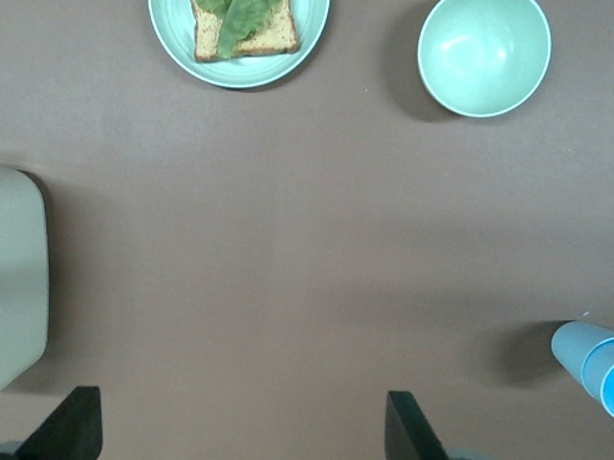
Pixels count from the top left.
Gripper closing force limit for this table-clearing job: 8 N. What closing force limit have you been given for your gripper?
8 N
is the surface at <250, 13> behind the surface at <275, 254> depth-wise
Return a boolean.
false
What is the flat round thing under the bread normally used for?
It is a plate, normally used for serving food.
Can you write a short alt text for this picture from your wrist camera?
A gripper above a brown-grey surface with a leaf-topped slice of bread on a plate, an empty bowl and blue cups around the edges.
What depth does the camera see the surface at <58, 101> at, in centimeters?
55.2
From where this photo was taken, how far away is the stacked cups at <612, 372>, in centimeters?
54.6
Quick one: depth of the surface at <360, 155>, in centimeters?
57.2
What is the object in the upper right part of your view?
It is an empty mint-green bowl.
